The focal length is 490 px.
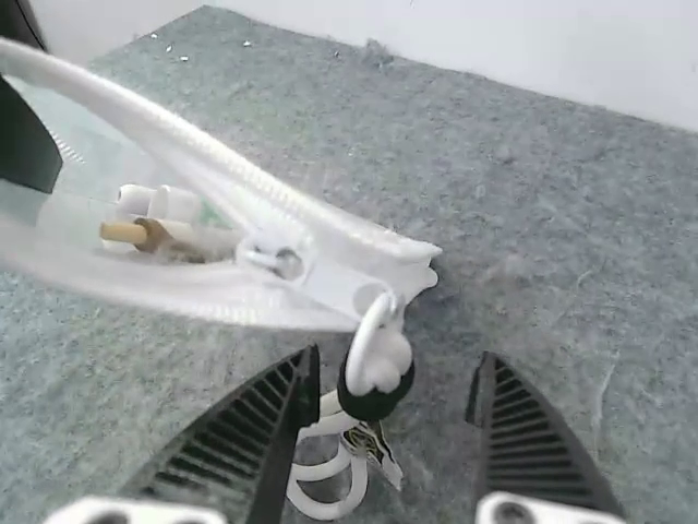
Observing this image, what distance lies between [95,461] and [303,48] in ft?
1.241

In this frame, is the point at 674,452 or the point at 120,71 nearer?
the point at 674,452

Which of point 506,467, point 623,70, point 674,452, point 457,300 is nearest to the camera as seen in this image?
point 506,467

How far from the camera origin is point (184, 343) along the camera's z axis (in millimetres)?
252

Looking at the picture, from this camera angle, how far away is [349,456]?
8.10 inches

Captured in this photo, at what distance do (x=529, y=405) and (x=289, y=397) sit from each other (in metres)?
0.052

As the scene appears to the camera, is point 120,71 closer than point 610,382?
No

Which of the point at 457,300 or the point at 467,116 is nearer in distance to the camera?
the point at 457,300

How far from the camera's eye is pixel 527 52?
0.383 m

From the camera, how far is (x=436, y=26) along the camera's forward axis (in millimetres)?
414

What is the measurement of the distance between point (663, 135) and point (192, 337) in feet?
1.062

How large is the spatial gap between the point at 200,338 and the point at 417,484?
128mm

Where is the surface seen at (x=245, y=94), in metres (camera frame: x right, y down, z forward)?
(-0.095, -0.141, 0.414)

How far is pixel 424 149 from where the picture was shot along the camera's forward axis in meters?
0.339

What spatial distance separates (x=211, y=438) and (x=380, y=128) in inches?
11.86

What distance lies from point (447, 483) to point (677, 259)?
16.9 centimetres

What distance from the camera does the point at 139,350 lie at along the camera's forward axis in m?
0.252

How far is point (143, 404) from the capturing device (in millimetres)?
233

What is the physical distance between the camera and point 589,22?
0.346 meters

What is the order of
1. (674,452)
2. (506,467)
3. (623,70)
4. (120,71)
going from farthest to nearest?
(120,71)
(623,70)
(674,452)
(506,467)

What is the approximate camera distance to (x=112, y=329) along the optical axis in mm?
263

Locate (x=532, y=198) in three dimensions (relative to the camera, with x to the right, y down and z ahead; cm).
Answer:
(10.4, -3.9, 29.5)

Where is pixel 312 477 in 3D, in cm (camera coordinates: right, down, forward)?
(-1.9, 8.8, 20.3)
